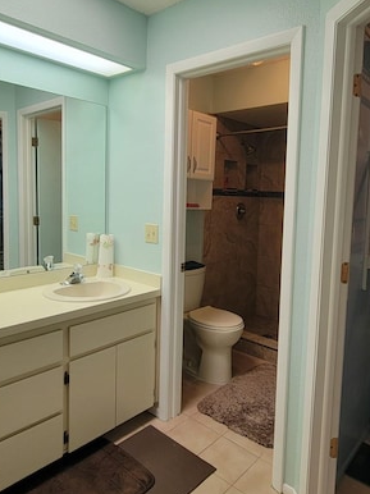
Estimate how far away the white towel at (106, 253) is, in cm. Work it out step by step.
Endpoints: (107, 234), (105, 277)
Real span ≈ 29.4 cm
Apparent span = √((107 - 105)² + (277 - 234)²) = 43 px
Focal length ≈ 340 px
Distance = focal length × real span / apparent span = 340 × 29.4 / 43 = 232.5 cm
